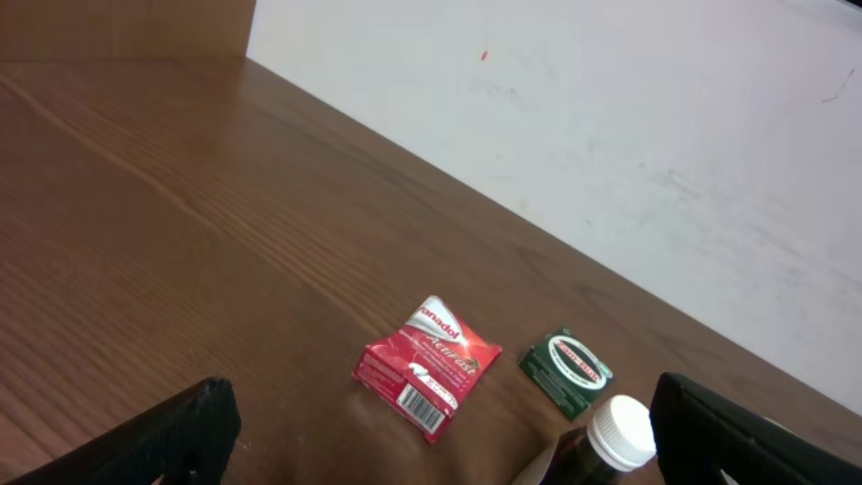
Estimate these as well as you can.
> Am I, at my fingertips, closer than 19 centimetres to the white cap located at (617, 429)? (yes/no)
yes
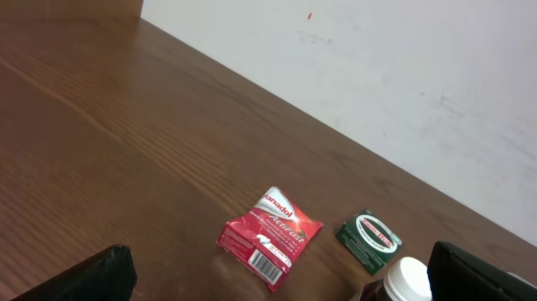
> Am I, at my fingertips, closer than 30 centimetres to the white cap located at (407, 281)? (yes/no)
yes
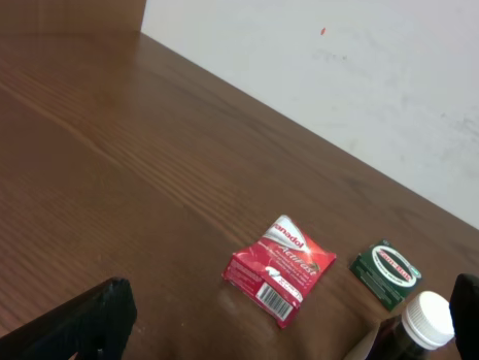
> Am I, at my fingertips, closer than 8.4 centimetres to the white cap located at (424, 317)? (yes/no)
no
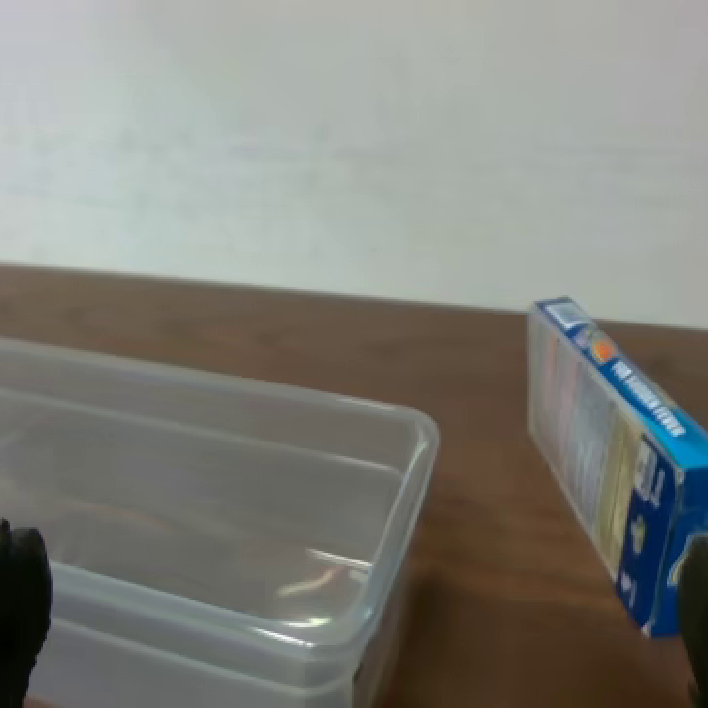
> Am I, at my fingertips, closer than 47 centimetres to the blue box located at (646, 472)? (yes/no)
yes
